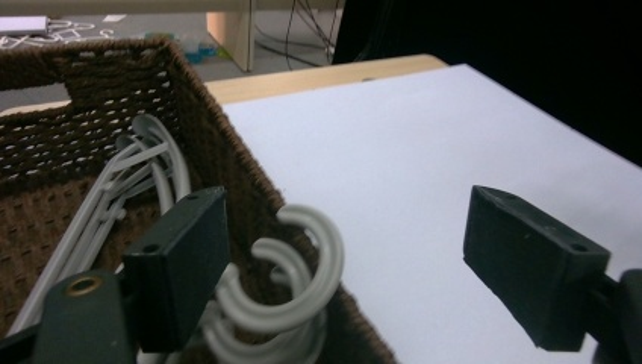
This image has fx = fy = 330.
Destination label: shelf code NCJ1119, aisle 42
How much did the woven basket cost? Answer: The photo can't tell me what the basket cost.
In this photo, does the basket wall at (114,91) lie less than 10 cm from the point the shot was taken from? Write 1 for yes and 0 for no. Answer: 0
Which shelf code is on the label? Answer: The shelf code is NCJ1119.
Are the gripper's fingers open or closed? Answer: Open, with a wide gap
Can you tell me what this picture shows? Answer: A gripper with two dark fingers is held over a table, with a brown woven basket of pale grey plastic hangers on the left and a plain white sheet on the right.
